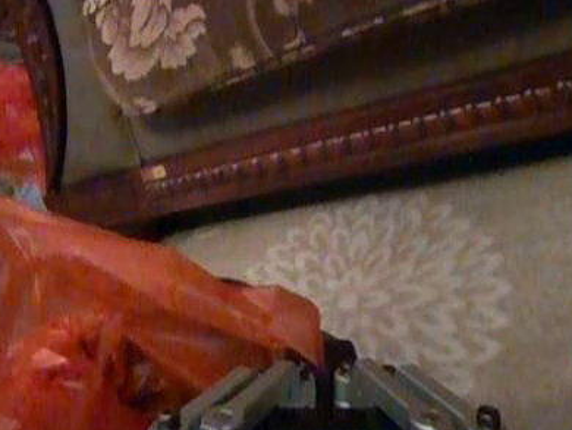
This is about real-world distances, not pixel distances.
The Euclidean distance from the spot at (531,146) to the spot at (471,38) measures 244 mm.
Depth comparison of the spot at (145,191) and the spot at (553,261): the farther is the spot at (145,191).
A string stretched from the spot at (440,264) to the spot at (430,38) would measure 252 mm.
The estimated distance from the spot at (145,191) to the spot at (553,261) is 706 mm.
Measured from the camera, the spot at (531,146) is 834 mm away.
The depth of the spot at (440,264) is 712 mm.
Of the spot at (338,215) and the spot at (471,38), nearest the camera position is the spot at (471,38).
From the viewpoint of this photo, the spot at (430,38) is 699 mm away.
